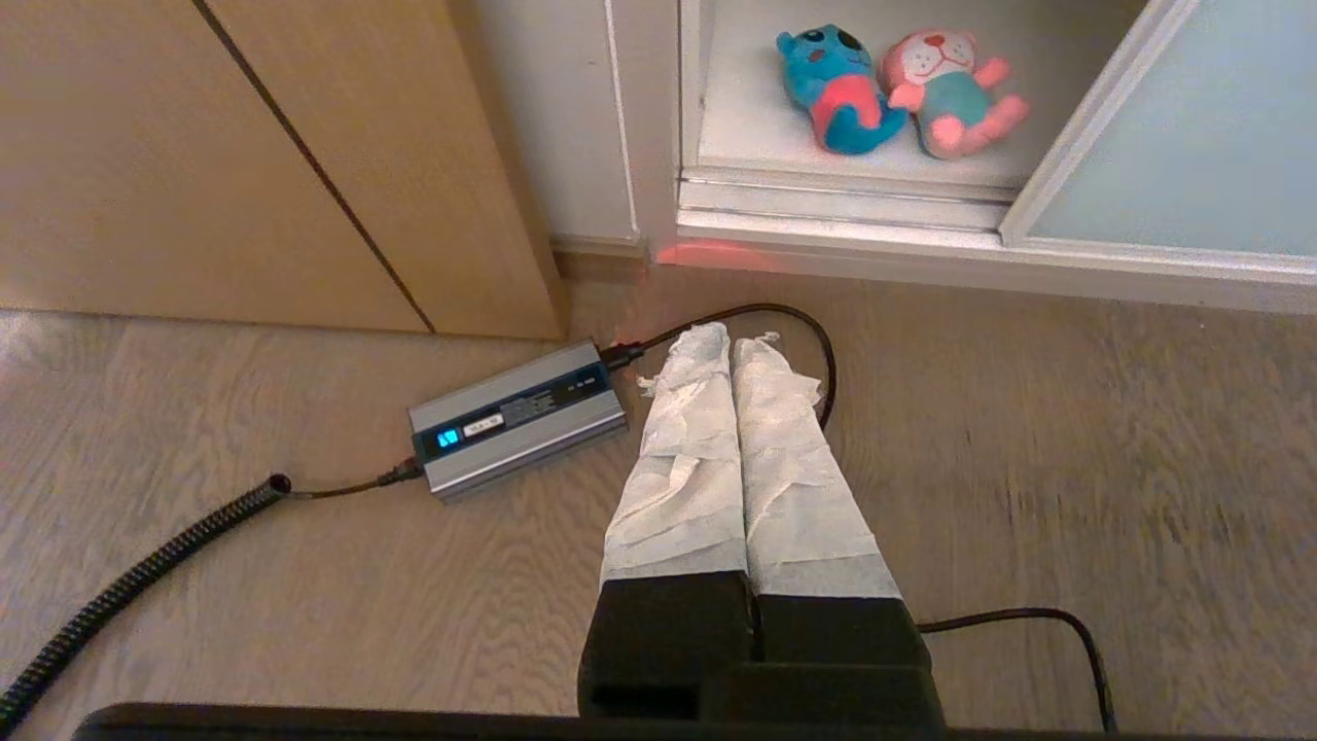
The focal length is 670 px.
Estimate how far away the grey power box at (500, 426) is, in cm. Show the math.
Real size ~ 21.7 cm
Endpoints: (418, 460), (609, 382)
Apparent size = sqrt((609 - 418)**2 + (460 - 382)**2) = 206 px
Distance = focal length * real size / apparent size = 670 * 21.7 / 206 = 70.6 cm
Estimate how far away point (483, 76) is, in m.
0.47
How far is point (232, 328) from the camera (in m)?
0.84
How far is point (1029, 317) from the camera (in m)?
0.81
